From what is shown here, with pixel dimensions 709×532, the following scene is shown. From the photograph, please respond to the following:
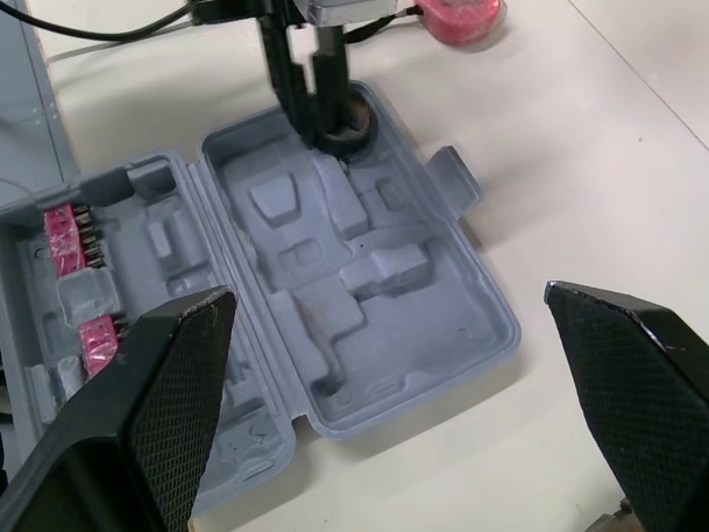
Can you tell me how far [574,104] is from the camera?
1.047 feet

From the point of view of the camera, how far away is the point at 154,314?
3.09 inches

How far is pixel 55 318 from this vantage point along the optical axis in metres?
0.253

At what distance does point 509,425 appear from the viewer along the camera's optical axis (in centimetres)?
23.5

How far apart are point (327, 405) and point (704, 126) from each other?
1.045 ft

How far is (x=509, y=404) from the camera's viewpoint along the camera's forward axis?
0.238 metres

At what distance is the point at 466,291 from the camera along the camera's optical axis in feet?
0.844

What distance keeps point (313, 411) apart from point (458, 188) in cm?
14.5

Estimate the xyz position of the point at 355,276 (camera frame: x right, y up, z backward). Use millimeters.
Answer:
(1, -6, -255)

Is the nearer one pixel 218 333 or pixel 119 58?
pixel 218 333

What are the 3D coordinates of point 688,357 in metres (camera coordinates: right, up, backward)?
(0.049, -0.013, -0.066)

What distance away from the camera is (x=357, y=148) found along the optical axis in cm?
28.6

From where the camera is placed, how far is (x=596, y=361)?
0.275 ft

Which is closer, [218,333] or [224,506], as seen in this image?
[218,333]

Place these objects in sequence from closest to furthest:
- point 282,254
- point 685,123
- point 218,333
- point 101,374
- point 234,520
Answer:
point 101,374 → point 218,333 → point 234,520 → point 282,254 → point 685,123

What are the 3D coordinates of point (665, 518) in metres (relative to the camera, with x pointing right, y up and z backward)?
(0.046, -0.037, -0.067)

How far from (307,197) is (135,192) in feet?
0.354

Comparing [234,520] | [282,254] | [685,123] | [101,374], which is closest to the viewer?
[101,374]

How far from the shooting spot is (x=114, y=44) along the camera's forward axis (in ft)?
1.105

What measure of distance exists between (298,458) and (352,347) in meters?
0.062

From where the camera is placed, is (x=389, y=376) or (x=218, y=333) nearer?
(x=218, y=333)

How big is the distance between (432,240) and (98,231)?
0.663 feet

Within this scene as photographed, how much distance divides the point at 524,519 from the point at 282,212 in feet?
0.682
